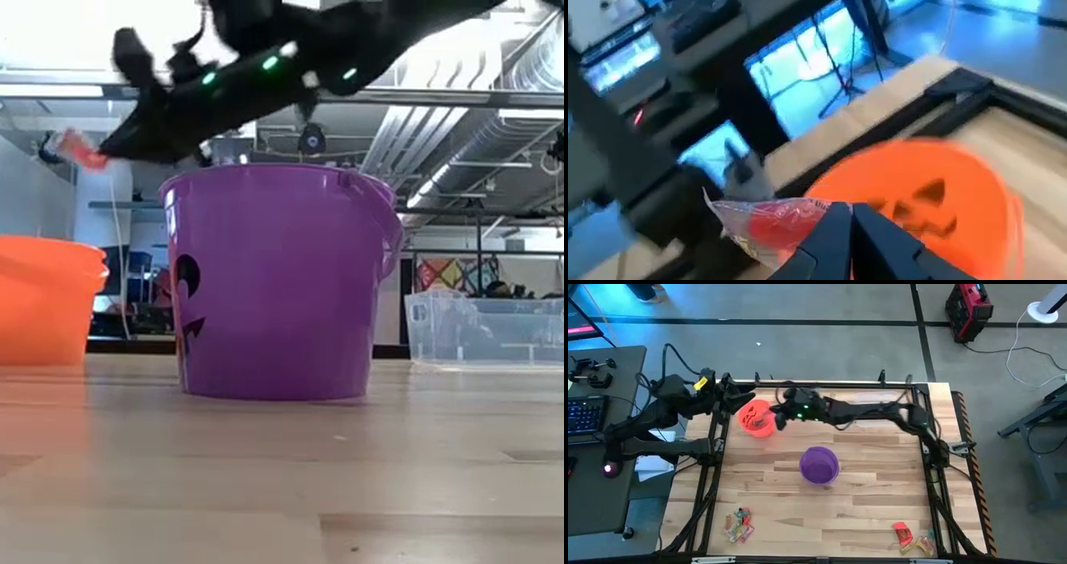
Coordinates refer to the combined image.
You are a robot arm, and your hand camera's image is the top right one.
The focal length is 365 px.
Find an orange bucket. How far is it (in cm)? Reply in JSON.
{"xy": [946, 205], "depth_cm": 29.4}
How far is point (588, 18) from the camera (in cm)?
250.5
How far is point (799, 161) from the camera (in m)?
0.526
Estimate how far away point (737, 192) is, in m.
0.493
